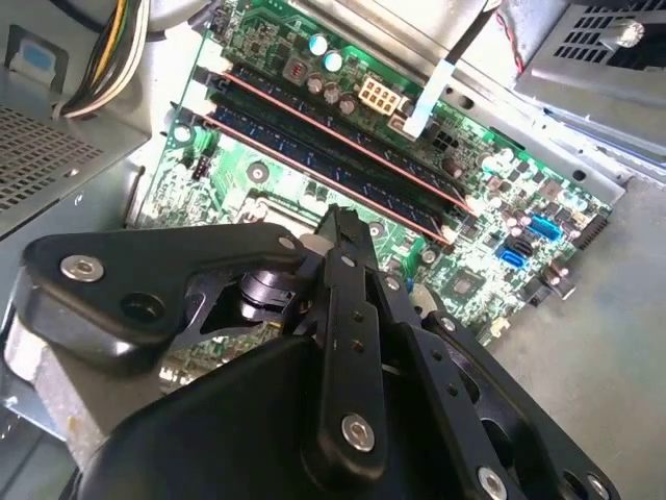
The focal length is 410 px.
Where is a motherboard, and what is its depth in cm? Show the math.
Position in the image: (287, 130)
Edge pixels: (181, 103), (584, 246)
Apparent size = √((584 − 181)² + (246 − 103)²) = 428 px
Real size ≈ 24.3 cm
Depth = focal length × real size ÷ apparent size = 410 × 24.3 ÷ 428 = 23.3 cm
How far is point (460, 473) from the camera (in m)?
0.063
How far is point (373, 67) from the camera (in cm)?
20.1
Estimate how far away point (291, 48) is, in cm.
19.5
